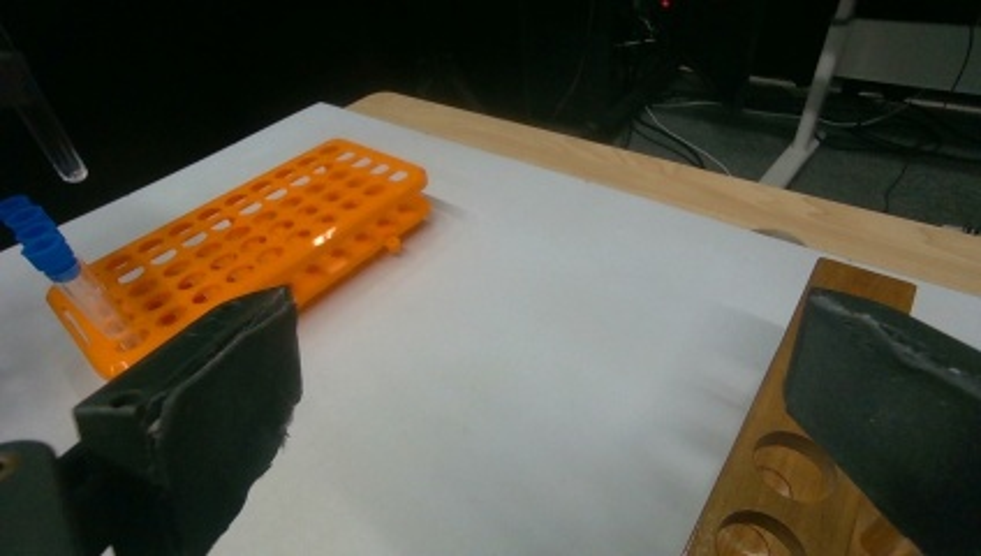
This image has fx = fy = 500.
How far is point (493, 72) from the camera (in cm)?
158.0
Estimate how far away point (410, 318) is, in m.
0.34
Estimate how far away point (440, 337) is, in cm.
32.1
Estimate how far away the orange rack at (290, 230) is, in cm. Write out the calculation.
True span ≈ 24.2 cm
Opposite edges: (79, 346), (420, 169)
Apparent span = sqrt((420 - 79)^2 + (346 - 169)^2) = 384 px
Distance = focal length * true span / apparent span = 500 * 24.2 / 384 = 31.5 cm
